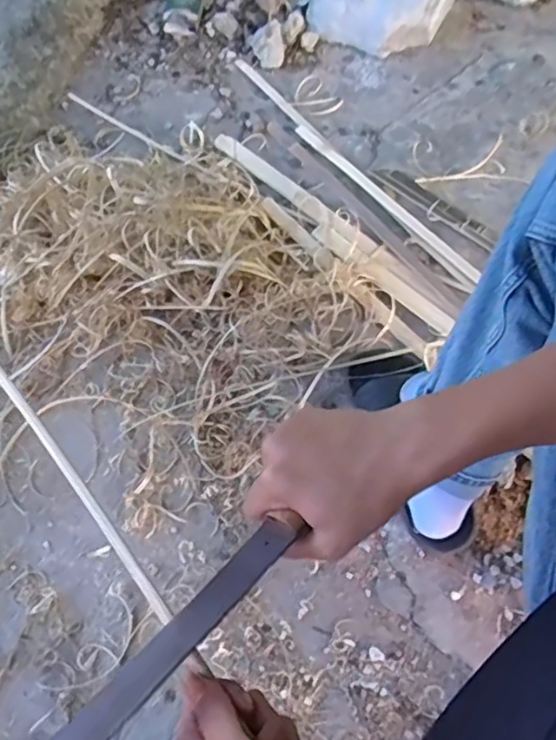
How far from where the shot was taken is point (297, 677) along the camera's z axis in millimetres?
725

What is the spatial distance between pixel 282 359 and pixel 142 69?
2.288 ft

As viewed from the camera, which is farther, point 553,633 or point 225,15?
point 225,15

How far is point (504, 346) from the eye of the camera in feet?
1.78

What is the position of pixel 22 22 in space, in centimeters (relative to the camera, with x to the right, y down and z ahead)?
(-48.0, -65.1, 110.7)

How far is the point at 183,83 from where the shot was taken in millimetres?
1141

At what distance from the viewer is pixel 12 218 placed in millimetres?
917

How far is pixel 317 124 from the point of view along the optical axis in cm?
109.2

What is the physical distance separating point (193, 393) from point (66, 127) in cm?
57.3

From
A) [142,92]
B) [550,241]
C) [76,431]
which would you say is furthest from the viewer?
[142,92]

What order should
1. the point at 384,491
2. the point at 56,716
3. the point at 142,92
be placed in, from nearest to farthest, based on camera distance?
the point at 384,491
the point at 56,716
the point at 142,92

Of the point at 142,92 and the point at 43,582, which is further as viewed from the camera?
the point at 142,92

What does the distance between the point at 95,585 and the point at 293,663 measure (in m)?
0.28

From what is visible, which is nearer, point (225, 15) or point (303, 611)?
point (303, 611)

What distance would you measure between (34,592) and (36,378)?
1.012ft

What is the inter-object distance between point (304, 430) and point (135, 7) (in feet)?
3.92

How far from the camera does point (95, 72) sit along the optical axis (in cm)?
115.4

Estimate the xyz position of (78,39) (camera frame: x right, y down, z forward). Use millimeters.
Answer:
(-390, -644, 1157)

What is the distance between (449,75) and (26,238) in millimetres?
796

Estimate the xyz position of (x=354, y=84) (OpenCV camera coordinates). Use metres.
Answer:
(0.141, -0.532, 1.134)

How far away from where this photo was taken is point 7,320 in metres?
0.91

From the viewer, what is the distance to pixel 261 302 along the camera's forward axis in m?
0.89

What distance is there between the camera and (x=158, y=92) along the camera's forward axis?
113.5 centimetres
